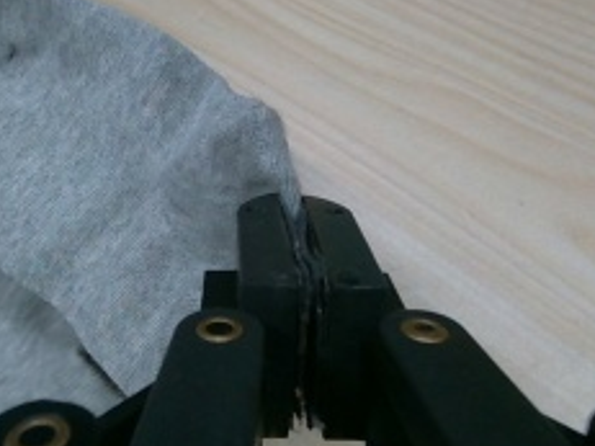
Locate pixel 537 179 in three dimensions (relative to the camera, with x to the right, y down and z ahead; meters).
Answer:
(0.077, -0.014, 0.189)

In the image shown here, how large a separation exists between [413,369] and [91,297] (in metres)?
0.114

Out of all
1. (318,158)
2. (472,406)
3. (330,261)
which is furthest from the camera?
(318,158)

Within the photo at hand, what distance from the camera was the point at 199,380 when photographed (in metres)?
0.060

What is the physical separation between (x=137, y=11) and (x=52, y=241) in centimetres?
12.3

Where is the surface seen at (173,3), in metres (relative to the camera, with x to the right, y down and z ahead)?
(-0.054, -0.095, 0.235)

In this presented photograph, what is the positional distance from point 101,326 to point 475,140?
0.445 ft

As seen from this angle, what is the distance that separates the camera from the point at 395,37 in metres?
0.220

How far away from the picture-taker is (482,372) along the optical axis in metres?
0.065

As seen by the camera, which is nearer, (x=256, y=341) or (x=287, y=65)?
(x=256, y=341)

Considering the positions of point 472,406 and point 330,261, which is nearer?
point 472,406

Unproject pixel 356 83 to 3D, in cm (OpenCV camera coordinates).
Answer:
(2.2, -5.2, 21.1)

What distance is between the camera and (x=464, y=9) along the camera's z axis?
0.226 m

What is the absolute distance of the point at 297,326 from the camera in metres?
0.078

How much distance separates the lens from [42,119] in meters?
0.160

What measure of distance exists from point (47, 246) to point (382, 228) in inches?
4.05

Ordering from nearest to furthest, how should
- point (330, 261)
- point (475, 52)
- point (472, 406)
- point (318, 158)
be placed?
point (472, 406)
point (330, 261)
point (318, 158)
point (475, 52)

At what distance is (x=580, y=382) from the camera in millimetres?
159

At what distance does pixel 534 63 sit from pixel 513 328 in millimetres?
103

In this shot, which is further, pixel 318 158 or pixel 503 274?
pixel 318 158

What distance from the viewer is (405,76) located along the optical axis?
211mm

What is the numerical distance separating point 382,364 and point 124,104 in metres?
0.115

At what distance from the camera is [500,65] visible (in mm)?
212
